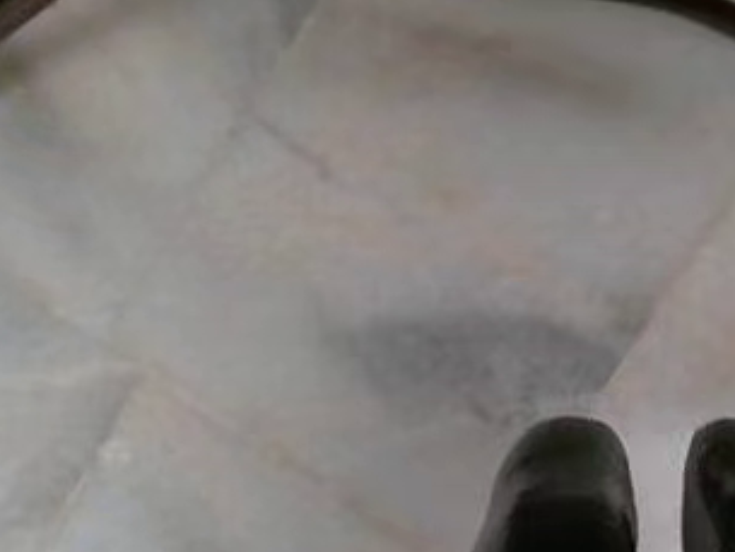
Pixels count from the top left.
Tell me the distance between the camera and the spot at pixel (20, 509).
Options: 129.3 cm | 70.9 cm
70.9 cm
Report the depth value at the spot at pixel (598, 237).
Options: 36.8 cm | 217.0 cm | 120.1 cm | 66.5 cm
66.5 cm
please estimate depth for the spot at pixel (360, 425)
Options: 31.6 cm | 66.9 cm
66.9 cm
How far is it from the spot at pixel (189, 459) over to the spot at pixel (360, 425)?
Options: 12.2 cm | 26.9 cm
12.2 cm
